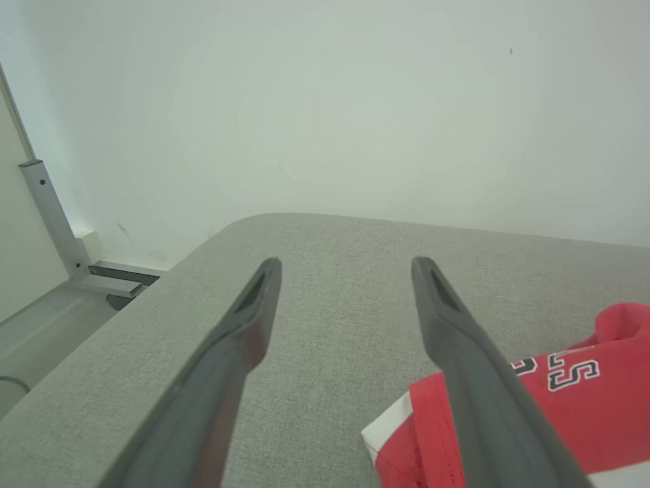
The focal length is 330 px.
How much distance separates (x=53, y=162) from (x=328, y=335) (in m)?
0.960

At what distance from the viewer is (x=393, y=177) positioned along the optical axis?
658mm

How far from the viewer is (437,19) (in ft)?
1.755

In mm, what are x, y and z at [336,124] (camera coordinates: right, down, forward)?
(24, -232, 647)

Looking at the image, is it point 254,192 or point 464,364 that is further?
point 254,192

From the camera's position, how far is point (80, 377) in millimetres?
280

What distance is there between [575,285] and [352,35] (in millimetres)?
527

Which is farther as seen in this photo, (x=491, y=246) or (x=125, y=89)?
(x=125, y=89)

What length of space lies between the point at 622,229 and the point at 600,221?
0.146 ft

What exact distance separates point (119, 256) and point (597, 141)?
1.154m

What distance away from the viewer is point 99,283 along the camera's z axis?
0.885m

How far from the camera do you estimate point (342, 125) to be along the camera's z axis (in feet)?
2.113

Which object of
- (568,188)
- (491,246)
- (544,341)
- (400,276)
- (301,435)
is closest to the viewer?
(301,435)

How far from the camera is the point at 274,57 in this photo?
0.630 metres

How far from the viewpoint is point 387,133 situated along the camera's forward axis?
627mm

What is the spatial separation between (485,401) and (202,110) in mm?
774

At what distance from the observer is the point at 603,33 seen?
477 millimetres

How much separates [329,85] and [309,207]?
0.798 ft

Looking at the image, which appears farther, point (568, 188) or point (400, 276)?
point (568, 188)

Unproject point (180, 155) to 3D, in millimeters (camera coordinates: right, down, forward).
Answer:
(-325, -200, 768)

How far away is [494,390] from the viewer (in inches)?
2.52

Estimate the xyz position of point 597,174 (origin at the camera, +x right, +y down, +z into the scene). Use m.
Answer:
(0.489, -0.126, 0.555)

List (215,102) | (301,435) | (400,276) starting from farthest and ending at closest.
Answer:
(215,102) > (400,276) > (301,435)
